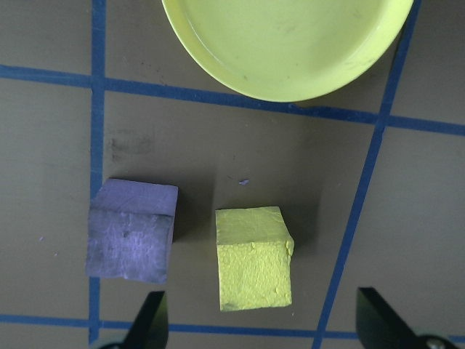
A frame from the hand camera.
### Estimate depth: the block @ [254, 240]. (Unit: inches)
10.1 in

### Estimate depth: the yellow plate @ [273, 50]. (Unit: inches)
10.3 in

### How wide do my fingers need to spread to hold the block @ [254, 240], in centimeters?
5.6 cm

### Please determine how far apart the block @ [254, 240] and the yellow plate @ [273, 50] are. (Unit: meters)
0.147 m

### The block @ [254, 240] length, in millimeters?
83 mm

